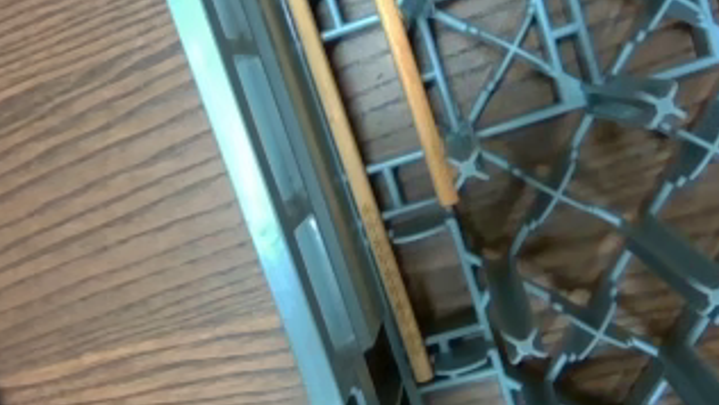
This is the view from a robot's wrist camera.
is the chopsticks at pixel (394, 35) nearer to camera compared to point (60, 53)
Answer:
yes
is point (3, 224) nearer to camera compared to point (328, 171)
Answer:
no
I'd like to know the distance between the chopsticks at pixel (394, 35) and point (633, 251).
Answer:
118 mm
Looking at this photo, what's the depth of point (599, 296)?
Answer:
291 mm
